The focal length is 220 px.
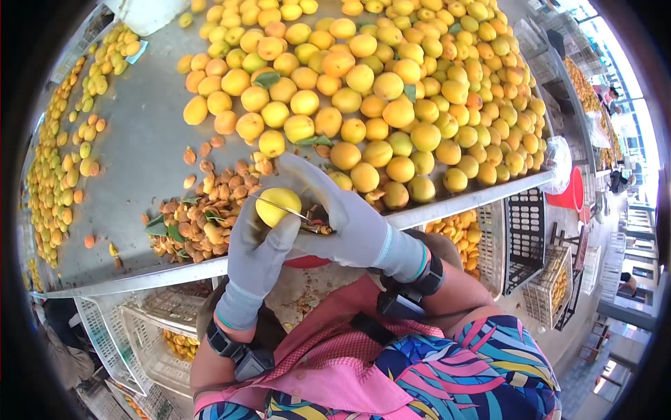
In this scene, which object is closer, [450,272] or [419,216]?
[450,272]

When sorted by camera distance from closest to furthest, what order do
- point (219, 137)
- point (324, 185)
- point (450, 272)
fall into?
1. point (324, 185)
2. point (450, 272)
3. point (219, 137)

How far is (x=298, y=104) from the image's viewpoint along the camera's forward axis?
0.29 m

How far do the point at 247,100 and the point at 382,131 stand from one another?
220mm

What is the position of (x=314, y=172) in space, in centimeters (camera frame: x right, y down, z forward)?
(-2.9, -4.3, 20.0)

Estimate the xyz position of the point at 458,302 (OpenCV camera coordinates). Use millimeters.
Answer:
(156, 117, 251)

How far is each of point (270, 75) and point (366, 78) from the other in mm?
151

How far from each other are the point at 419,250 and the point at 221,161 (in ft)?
1.10

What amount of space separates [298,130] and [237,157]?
0.387 feet

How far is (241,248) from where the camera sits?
0.20 metres

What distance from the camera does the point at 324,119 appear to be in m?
0.30

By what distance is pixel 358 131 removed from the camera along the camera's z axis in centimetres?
30.3

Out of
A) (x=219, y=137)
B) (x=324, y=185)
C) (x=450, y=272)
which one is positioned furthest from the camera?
(x=219, y=137)

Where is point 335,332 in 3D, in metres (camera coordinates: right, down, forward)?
(-0.017, 0.212, 0.356)

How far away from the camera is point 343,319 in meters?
0.40

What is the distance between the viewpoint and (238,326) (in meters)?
0.21

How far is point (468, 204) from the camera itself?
1.092 feet

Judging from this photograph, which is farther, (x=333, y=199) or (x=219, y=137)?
(x=219, y=137)

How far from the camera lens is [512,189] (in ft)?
1.20

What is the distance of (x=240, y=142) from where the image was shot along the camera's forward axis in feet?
1.05

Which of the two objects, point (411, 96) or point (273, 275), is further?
point (411, 96)

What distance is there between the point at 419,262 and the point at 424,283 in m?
0.03

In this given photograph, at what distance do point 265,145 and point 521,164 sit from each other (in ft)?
1.62
